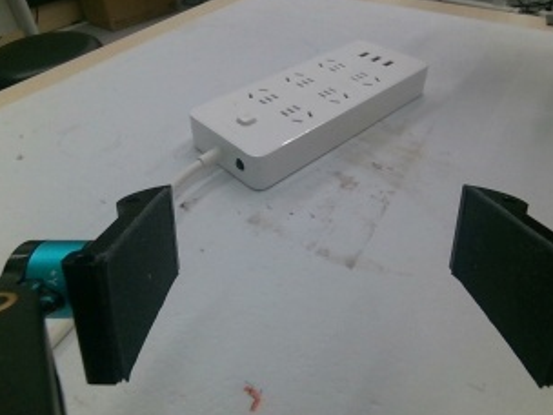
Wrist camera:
Operator: Quick one: how much further out is the point at (464, 146) than the point at (0, 239)?
Robot: 65 mm.
Operator: Measure how far the point at (108, 133) and the point at (291, 17) are from each other.
Robot: It's about 332 mm.
Operator: Checking: how far is the point at (524, 335) from my camera right now?
Robot: That's 79 mm.
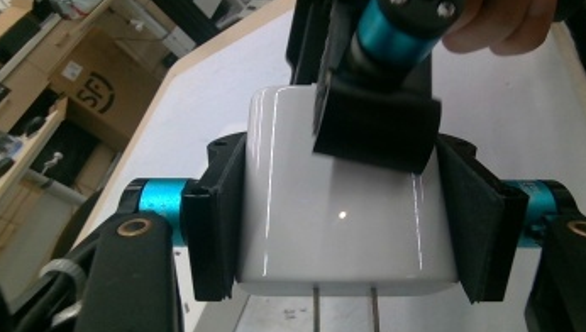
Operator: Quick one: how much further out is the point at (95, 11) than the point at (485, 241)?
Robot: 2214 mm.
Operator: Measure how far the point at (95, 11) and the point at (485, 241) are from each other.
Robot: It's about 2730 mm.
Operator: Checking: how far is the point at (395, 241) from my camera right now?
Robot: That's 85 mm.
